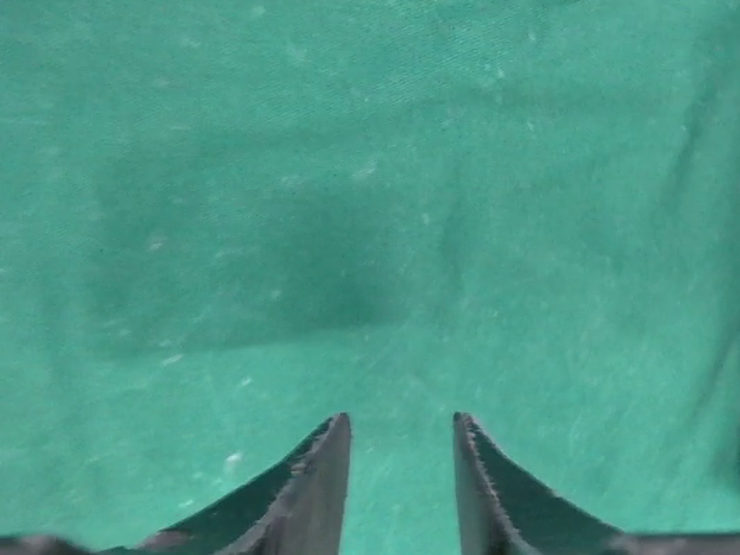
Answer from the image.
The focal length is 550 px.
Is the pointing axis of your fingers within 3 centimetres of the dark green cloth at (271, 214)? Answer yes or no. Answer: no
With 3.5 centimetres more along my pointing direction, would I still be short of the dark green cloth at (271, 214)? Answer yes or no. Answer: yes
